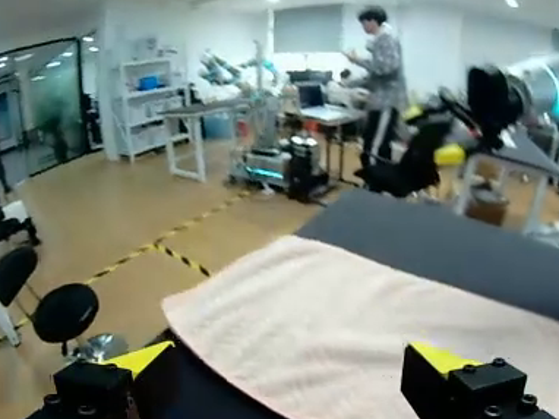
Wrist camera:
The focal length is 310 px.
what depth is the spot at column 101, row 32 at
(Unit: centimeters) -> 277.4 centimeters
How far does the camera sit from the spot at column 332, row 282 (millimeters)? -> 485 millimeters
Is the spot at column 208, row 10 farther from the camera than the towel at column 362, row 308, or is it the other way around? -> the spot at column 208, row 10
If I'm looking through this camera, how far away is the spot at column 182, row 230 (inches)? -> 81.2 inches
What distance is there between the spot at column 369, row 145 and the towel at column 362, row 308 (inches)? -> 72.8 inches
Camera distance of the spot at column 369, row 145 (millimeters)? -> 2100 millimeters
